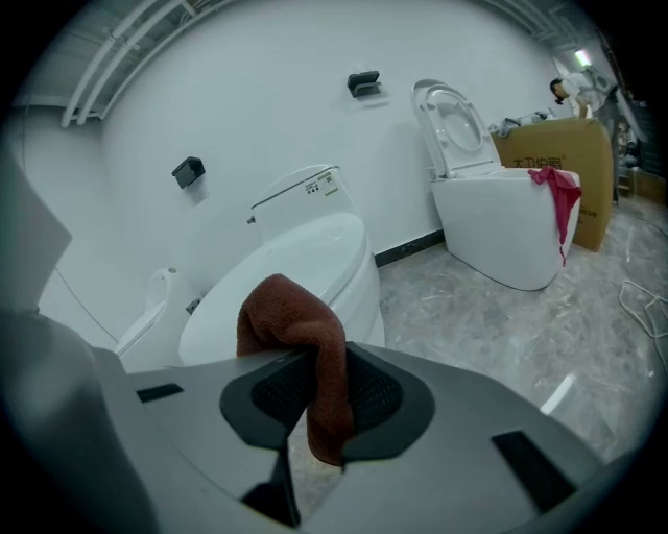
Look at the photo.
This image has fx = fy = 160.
How much distance separates the camera from point 461,220?
[1] 47.7 inches
[2] 23.5 inches
=> 2
How much distance separates the camera from point 354,210?
[1] 9.3 inches
[2] 44.1 inches
[3] 20.2 inches
=> 3
How much distance separates the camera from the brown cloth near 302,340?
[1] 2.4 inches
[2] 3.5 inches
=> 2
How much distance separates the camera from point 363,202?
[1] 15.4 inches
[2] 33.8 inches
[3] 22.8 inches
[4] 10.4 inches
=> 2
How much distance separates the camera from point 232,222?
[1] 33.7 inches
[2] 17.3 inches
=> 1
How much distance separates the camera from point 267,137?
[1] 14.2 inches
[2] 27.2 inches
=> 2
Estimate the distance between the camera and point 470,319.
[1] 8.1 inches
[2] 11.8 inches
[3] 17.2 inches
=> 3
